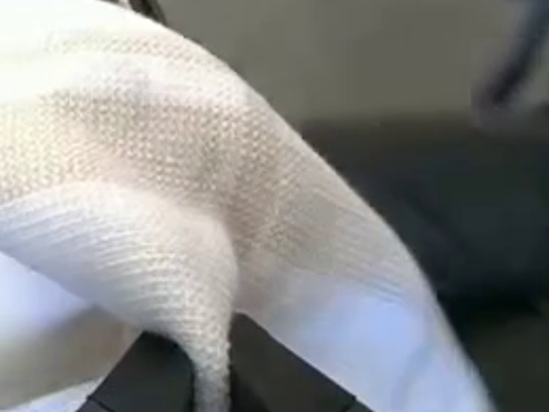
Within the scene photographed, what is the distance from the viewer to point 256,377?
0.269ft

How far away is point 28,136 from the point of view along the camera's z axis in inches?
4.00

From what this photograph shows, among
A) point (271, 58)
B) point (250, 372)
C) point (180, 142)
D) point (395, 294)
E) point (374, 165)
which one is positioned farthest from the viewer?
point (271, 58)

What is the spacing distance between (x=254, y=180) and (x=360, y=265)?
0.029 m

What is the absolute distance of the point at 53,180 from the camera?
9.9 centimetres

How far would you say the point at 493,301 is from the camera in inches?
28.73

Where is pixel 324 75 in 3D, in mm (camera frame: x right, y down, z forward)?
(116, -333, 1808)

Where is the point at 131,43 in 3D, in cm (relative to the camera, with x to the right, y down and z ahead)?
(-2.5, -2.8, 11.7)

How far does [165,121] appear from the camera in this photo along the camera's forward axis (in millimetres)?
110

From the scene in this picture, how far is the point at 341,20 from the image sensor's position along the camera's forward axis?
1.943 m

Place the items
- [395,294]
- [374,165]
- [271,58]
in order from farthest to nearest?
[271,58]
[374,165]
[395,294]

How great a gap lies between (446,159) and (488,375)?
0.687ft

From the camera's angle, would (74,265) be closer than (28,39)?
Yes

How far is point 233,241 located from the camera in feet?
0.388

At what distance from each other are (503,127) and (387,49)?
121.4 centimetres

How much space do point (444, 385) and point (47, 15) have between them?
10.6cm

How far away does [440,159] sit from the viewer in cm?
72.1

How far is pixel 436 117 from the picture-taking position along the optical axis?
2.472 ft

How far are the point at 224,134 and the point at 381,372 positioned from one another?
5.8cm

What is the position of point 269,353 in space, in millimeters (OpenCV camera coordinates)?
(-1, 19, 90)

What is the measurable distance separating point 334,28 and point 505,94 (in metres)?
1.146

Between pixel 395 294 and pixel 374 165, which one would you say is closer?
pixel 395 294

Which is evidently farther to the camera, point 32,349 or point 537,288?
point 537,288
